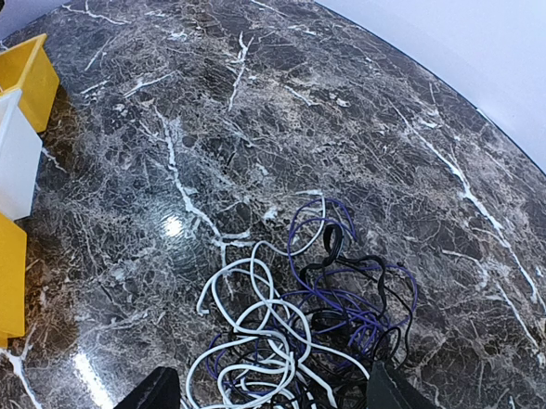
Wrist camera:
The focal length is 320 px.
Question: If the white bin near x=12, y=143 were moved to the right, would it end up farther from the gripper?
Answer: No

Question: Direction to move the yellow bin near x=31, y=59 so it's aligned with the gripper (right/left, image frame)?
Answer: Right

Question: Should the gripper move up or down in the image if it needs to get closer to the white bin near x=12, y=143?
Answer: Up

